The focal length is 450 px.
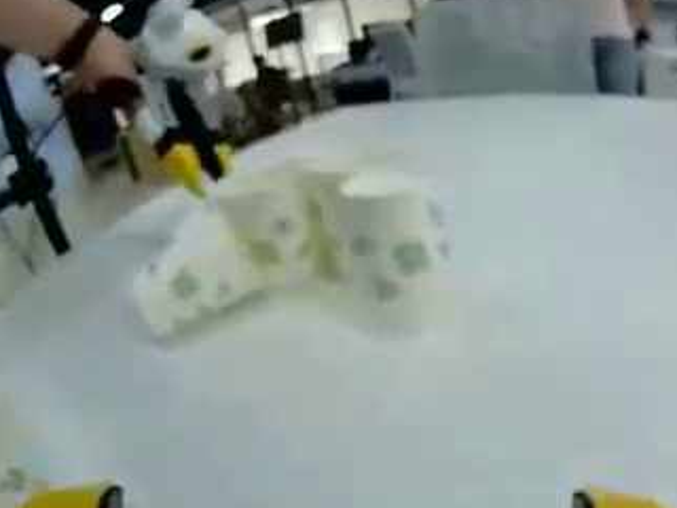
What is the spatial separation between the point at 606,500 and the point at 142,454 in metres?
0.217

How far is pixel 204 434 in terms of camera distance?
213 millimetres

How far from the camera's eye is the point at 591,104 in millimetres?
741

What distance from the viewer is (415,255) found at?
0.780 feet

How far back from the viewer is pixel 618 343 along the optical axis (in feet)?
0.652

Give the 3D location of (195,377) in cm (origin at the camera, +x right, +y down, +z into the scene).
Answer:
(-8.9, 7.5, 26.0)

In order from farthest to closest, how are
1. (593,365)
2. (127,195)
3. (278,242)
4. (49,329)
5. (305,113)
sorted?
(305,113) > (127,195) > (49,329) > (278,242) > (593,365)

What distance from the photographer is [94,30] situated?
37.9 cm

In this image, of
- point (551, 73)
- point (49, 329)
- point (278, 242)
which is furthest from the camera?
point (551, 73)

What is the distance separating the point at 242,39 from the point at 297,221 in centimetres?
607.3

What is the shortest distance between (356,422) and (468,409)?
5.3 cm

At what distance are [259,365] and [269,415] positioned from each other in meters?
0.046

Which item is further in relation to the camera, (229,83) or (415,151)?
(229,83)

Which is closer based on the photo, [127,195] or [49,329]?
[49,329]

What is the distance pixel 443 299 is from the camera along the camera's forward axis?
263 millimetres

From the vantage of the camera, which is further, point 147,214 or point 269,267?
point 147,214

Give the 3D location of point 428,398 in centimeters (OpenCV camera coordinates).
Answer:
(4.3, 6.9, 20.4)

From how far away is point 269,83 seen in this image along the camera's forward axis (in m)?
5.243

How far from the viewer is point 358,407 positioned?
0.210 meters

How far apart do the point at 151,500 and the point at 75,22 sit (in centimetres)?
44.8

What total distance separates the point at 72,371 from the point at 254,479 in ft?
0.685

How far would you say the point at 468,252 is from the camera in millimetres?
322

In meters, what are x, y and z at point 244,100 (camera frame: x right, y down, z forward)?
(-1.165, -1.932, 5.304)
